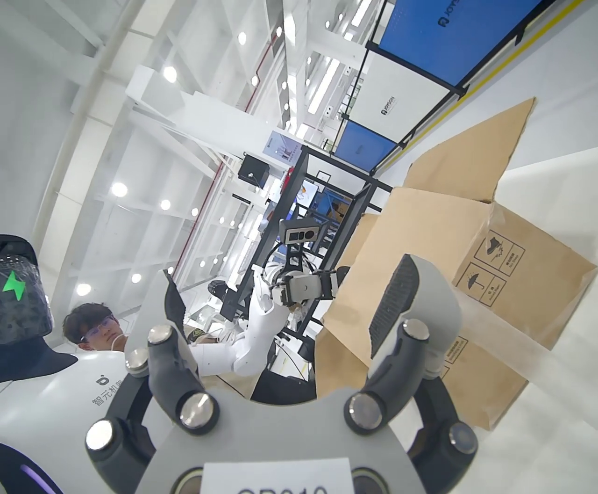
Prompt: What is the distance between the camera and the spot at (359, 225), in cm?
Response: 63cm

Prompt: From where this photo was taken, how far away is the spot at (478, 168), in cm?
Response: 26cm

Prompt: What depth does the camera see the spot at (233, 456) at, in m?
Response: 0.05m

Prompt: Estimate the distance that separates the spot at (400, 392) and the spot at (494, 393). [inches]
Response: 12in

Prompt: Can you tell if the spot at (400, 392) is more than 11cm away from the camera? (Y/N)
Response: N

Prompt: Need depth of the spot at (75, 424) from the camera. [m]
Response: 0.30m

